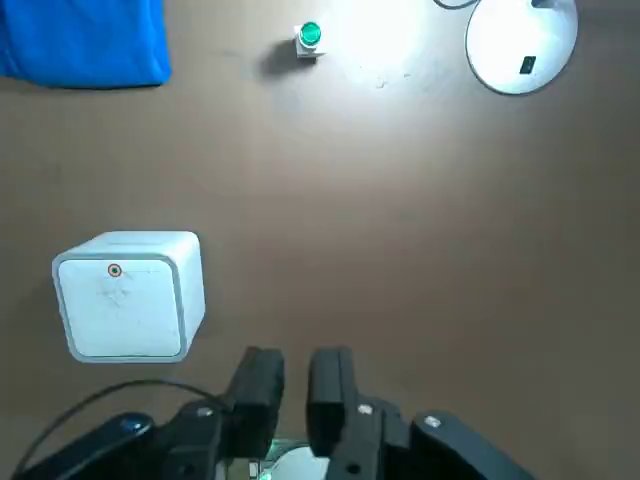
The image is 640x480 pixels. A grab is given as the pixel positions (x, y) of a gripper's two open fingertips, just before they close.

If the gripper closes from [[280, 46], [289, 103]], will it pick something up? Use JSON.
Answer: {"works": false, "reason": "misses"}

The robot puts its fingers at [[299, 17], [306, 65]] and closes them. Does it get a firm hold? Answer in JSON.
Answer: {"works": true}

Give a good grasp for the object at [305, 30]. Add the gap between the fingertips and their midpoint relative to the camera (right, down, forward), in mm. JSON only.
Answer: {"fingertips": [[286, 40], [332, 41]], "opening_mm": 53, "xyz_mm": [-16, -236, 448]}

